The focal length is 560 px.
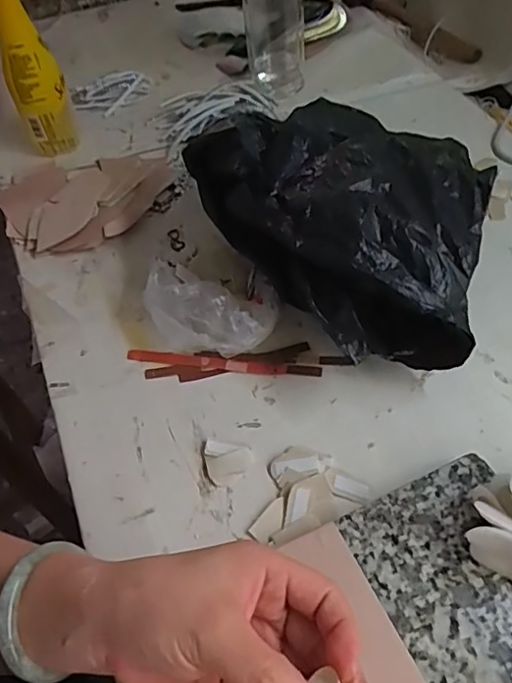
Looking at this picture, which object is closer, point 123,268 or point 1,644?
point 1,644

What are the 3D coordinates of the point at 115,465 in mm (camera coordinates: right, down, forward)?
(-113, 100, 450)

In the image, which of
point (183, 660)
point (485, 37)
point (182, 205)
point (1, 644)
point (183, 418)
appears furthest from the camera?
point (485, 37)

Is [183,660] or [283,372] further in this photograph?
[283,372]

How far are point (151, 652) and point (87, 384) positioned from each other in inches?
11.95

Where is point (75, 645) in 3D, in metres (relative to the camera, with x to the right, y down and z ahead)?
(-0.087, 0.145, 0.267)

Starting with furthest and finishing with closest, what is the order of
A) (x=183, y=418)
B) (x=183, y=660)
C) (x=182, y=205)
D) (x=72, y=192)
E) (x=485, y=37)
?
(x=485, y=37)
(x=72, y=192)
(x=182, y=205)
(x=183, y=418)
(x=183, y=660)

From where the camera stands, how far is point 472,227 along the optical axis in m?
0.446

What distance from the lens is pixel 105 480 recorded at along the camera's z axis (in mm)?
443

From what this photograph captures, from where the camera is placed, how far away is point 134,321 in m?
0.555

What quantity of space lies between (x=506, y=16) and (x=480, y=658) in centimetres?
90.1

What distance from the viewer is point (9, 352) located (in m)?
1.489

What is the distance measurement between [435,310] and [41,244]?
1.412 feet

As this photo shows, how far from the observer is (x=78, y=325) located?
55.5cm

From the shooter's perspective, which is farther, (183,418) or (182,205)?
(182,205)

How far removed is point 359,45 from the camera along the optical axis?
884mm

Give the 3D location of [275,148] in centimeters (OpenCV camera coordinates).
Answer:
(1.7, -16.8, 48.9)

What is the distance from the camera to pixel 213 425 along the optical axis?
1.536ft

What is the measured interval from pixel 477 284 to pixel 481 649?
1.088 feet

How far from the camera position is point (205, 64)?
0.877 m

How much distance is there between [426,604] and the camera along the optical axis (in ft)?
1.146

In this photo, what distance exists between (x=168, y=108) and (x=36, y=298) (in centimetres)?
34.0

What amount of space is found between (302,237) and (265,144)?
0.435ft
